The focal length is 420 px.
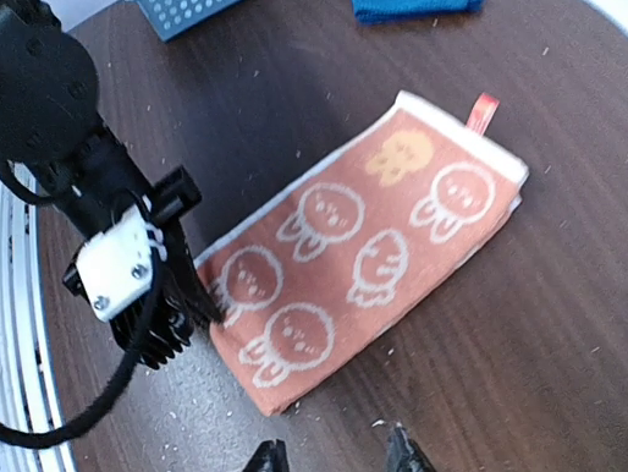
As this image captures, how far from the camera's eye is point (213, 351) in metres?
0.29

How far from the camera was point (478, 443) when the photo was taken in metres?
0.23

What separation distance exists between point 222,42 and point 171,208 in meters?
0.30

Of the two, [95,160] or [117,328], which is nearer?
[117,328]

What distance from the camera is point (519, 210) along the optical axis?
0.29m

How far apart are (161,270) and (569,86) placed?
0.39 meters

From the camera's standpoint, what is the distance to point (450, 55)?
370 millimetres

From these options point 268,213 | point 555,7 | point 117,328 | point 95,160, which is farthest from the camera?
point 555,7

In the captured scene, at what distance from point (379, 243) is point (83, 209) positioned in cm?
19.4

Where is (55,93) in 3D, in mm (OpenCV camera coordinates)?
(-107, -59, 142)

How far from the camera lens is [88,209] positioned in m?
0.21

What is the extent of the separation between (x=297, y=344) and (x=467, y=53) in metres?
0.32

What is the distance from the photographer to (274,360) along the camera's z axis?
0.27 meters

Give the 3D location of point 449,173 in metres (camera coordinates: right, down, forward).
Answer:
(0.101, -0.047, 0.297)

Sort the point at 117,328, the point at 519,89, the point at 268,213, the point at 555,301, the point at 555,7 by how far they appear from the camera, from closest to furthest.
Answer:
the point at 117,328
the point at 555,301
the point at 268,213
the point at 519,89
the point at 555,7

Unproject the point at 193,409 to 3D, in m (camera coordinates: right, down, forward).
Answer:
(-0.088, 0.125, 0.275)

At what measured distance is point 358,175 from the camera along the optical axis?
1.026ft

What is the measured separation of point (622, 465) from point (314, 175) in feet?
1.04

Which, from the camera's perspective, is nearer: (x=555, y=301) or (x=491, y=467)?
(x=491, y=467)

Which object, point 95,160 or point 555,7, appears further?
point 555,7

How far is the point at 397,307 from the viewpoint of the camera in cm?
26.7

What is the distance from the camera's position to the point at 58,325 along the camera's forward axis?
0.33m

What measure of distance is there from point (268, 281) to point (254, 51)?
0.27m
